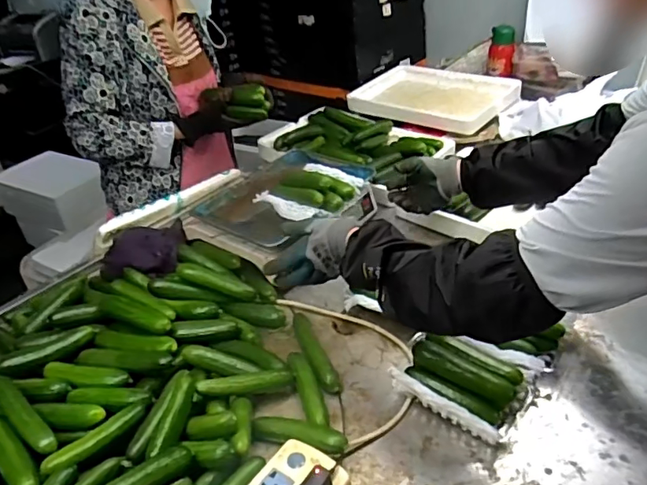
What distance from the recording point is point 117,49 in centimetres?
106.7

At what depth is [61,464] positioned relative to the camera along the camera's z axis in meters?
0.646

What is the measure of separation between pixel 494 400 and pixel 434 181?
0.431 meters

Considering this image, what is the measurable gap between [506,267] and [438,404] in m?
0.246

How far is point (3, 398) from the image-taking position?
0.706 metres

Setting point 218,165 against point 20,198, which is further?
point 20,198

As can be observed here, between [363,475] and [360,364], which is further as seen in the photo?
[360,364]

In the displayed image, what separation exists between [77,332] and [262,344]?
0.296 meters

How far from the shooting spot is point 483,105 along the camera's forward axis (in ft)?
5.157

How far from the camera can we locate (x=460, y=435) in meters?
0.700

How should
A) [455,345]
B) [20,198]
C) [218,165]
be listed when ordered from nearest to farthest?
[455,345] → [218,165] → [20,198]

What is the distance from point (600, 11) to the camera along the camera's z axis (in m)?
1.495

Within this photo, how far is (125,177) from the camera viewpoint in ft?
3.952

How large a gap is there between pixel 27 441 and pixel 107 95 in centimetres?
69.1

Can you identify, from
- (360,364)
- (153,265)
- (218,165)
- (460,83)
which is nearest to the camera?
(360,364)

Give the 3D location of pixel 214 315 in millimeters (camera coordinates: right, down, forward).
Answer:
(-181, 121, 880)

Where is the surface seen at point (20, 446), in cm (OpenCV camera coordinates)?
(-38.8, 26.1, 67.6)

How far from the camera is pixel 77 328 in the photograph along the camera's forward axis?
0.861 metres

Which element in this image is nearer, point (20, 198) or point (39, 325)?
point (39, 325)

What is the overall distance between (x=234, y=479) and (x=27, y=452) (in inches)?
10.67

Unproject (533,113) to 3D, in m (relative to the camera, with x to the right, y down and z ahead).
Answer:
(0.551, -0.338, 1.388)

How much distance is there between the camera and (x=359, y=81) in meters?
1.814

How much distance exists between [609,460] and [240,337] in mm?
539
